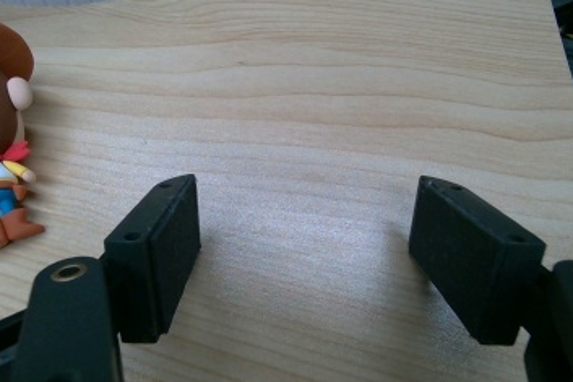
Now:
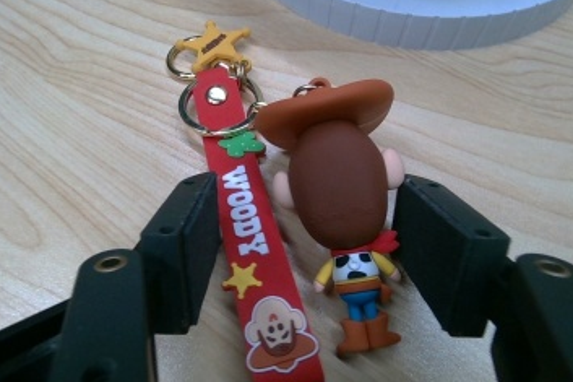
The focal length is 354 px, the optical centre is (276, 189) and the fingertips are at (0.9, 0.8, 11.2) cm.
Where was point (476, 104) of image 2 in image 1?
[134, 33]
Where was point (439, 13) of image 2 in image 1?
out of view
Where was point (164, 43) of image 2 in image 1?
out of view
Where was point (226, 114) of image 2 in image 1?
out of view
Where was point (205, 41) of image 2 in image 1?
out of view
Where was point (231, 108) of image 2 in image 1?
out of view
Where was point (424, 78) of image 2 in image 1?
[91, 24]
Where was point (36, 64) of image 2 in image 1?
out of view
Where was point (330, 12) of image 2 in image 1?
out of view
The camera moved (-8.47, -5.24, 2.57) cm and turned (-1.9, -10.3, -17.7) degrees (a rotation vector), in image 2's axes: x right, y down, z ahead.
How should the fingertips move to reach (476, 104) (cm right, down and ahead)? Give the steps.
Match in image 1: (134, 33)
Lens distortion: small
Corrected for the turn = (134, 33) rotated by (1.9, 10.3, 17.7) degrees = (254, 0)
Disparity in x = 254 - 476 = -222 px
Pixels from centre = 254 - 276 = -22 px
Depth = (focal length * move right - pixels from centre * move ahead) / disparity = (354 * (-8.47) - (-22) * 2.57) / (-222) = (-2998.38 - (-56.54)) / (-222) = -2941.84 / (-222) = 13.3 cm
Right of the camera = (x - centre x) * depth / focal length = (476 - 276) * 13.3 / 354 = 7.5 cm
Down from the camera = (y - centre y) * depth / focal length = (104 - 189) * 13.3 / 354 = -3.2 cm
From the fingertips = (right, down, depth) - fingertips = (7.5, -3.2, 13.3) - (0.9, 0.8, 11.2) = (6.6, -4.0, 2.1) cm
Would the fingertips close on that exact spot? no
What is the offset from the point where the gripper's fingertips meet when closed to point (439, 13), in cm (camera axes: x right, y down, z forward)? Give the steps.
Match in image 1: out of view, so can't triangulate
Depth: about 13.2 cm
Right of the camera = (x - centre x) * depth / focal length = (439 - 276) * 13.2 / 354 = 6.1 cm
Down from the camera = (y - centre y) * depth / focal length = (13 - 189) * 13.2 / 354 = -6.6 cm
From the fingertips = (right, down, depth) - fingertips = (6.1, -6.6, 13.2) - (0.9, 0.8, 11.2) = (5.2, -7.4, 2.0) cm
Would the fingertips close on that exact spot? no
